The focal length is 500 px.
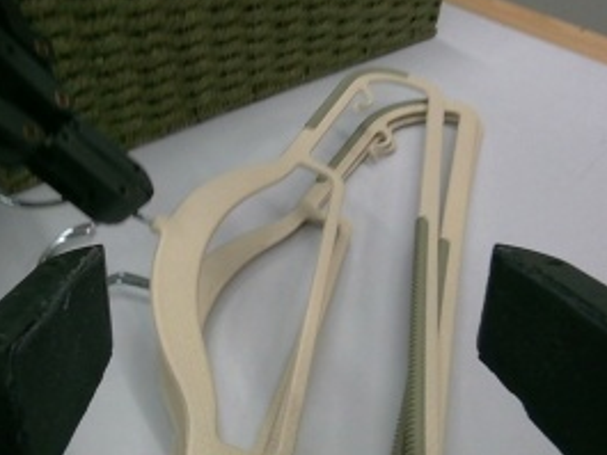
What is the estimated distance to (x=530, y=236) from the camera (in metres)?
0.283

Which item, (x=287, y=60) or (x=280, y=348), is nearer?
(x=280, y=348)

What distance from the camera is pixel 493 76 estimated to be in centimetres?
40.4

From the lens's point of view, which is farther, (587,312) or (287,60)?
(287,60)

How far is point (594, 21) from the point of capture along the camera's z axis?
1364 mm

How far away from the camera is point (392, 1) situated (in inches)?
15.56

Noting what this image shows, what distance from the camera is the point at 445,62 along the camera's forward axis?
419 millimetres

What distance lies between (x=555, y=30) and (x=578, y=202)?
0.908 ft

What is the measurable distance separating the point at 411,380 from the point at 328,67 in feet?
0.861

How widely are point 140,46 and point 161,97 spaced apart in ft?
0.118

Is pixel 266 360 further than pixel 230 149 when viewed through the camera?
No

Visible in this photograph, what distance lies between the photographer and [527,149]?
338mm

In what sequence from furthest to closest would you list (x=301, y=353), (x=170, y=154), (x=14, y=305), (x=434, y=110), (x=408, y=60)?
(x=408, y=60) > (x=434, y=110) > (x=170, y=154) > (x=301, y=353) > (x=14, y=305)

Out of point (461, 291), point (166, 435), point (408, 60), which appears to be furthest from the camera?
point (408, 60)

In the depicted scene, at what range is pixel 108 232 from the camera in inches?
10.79

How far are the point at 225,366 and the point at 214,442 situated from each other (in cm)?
3.7

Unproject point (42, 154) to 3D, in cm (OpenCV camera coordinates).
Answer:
(-9.2, -2.6, 16.7)

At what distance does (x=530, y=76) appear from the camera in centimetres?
40.4

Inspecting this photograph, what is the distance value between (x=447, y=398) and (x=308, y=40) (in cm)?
26.5

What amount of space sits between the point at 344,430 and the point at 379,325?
0.054 meters

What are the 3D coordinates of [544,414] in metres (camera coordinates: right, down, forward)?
(0.040, 0.032, 0.088)

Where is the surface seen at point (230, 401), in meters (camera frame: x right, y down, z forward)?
(-0.031, 0.074, 0.207)

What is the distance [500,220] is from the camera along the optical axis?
29.1cm
